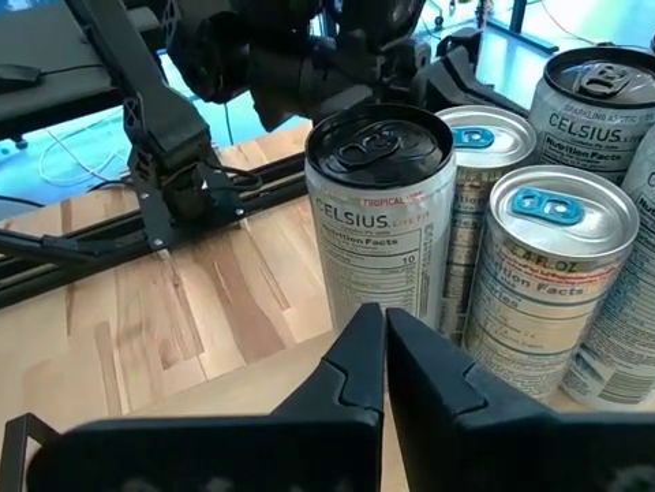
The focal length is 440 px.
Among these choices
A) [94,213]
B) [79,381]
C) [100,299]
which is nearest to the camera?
[79,381]

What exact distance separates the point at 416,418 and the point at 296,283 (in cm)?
44.7

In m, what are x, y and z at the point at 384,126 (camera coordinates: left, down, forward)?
(-0.022, -0.046, 0.168)

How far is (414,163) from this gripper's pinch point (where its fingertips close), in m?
0.067

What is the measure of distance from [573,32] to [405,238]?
350.0 cm

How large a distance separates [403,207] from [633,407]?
7.02 inches

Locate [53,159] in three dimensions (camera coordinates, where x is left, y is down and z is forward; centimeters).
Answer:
(146.1, -46.4, 243.4)

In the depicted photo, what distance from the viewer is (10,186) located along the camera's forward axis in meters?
2.290

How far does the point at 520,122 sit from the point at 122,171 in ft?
2.179

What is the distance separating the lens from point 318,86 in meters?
0.292

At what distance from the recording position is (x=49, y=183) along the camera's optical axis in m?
2.266

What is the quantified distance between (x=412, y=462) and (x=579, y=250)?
103mm

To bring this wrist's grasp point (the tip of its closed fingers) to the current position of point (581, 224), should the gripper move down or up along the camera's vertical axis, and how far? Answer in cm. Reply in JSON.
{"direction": "up", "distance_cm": 2.6}

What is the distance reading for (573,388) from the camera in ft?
0.763

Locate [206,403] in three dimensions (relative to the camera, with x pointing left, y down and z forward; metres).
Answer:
(0.071, 0.093, 0.266)

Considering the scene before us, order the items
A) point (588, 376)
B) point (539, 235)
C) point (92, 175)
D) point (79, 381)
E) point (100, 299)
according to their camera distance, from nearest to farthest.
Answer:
point (539, 235) < point (588, 376) < point (79, 381) < point (100, 299) < point (92, 175)

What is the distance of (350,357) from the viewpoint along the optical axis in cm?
7.5

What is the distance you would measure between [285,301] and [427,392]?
1.444 feet

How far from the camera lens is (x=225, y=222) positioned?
586 millimetres

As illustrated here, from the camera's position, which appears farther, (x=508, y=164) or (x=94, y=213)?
(x=94, y=213)

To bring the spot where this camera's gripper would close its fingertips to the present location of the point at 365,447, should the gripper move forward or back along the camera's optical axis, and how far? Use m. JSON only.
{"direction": "back", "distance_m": 0.073}

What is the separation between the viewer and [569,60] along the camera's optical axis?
0.621ft

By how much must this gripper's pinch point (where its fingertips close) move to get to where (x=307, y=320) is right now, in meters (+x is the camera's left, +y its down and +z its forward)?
(0.037, 0.061, 0.371)

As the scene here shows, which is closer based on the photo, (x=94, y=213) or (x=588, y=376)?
(x=588, y=376)

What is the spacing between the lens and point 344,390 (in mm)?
64

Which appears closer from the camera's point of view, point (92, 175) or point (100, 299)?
point (100, 299)

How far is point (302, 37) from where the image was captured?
0.956ft
